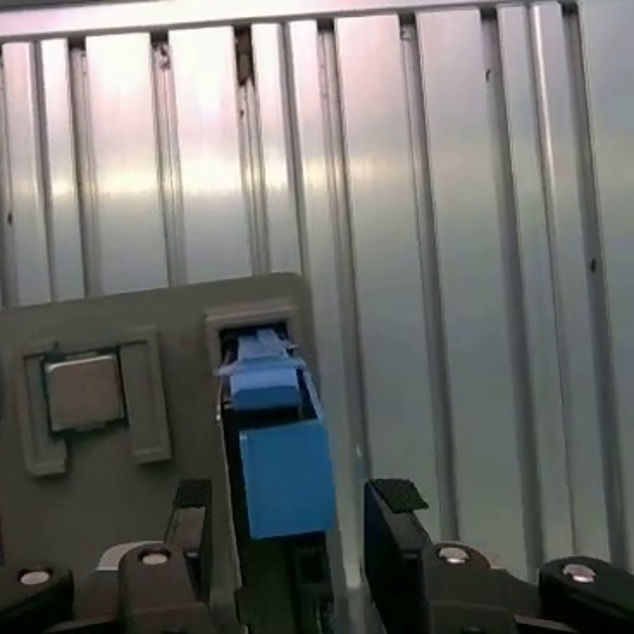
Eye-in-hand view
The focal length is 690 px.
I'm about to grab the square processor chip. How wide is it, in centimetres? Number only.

3.3

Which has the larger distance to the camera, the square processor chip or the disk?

square processor chip

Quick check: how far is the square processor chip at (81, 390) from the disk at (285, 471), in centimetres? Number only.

16.4

